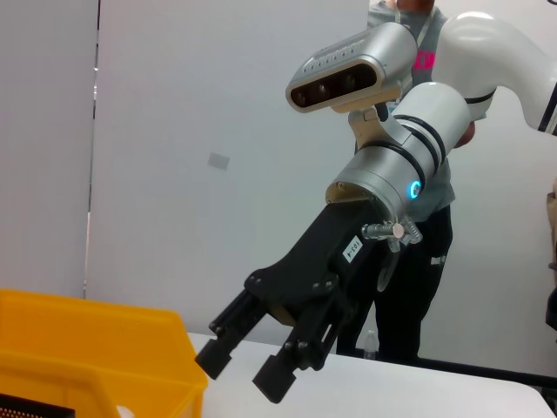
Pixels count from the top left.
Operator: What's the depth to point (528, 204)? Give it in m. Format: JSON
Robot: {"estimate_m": 2.42}
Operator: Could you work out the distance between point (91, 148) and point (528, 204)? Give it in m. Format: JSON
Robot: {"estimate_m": 2.15}
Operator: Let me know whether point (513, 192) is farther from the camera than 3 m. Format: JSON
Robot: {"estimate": false}
